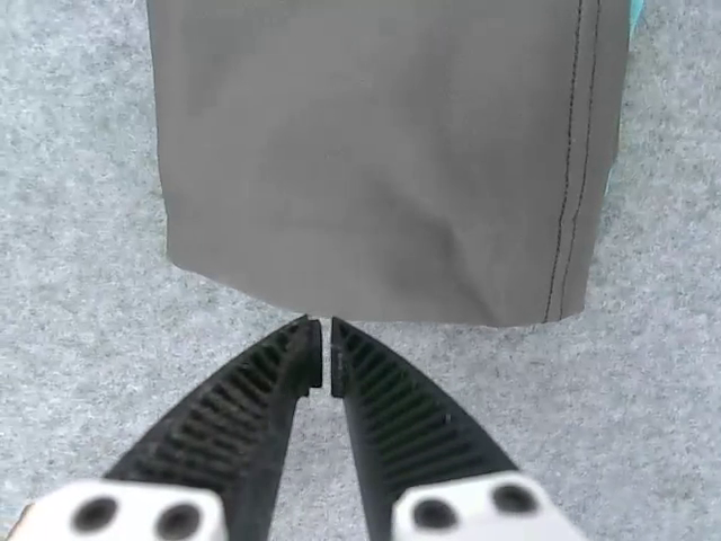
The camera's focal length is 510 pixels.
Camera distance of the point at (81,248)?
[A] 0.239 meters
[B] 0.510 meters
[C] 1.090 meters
[A] 0.239 meters
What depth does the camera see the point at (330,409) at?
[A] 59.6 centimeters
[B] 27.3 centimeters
[B] 27.3 centimeters
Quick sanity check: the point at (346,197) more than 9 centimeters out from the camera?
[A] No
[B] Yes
[B] Yes
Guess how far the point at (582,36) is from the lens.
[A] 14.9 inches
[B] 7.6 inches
[B] 7.6 inches
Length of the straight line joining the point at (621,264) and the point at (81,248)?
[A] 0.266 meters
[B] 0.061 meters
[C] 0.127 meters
[A] 0.266 meters
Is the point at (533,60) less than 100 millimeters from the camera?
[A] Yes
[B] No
[B] No
